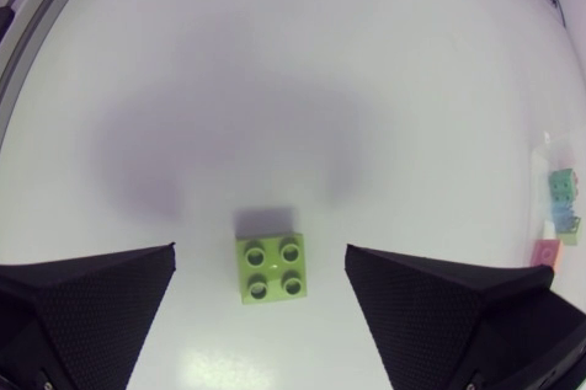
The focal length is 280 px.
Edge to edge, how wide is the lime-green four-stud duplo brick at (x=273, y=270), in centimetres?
3.1 centimetres
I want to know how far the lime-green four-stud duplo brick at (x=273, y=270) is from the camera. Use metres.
0.128 metres
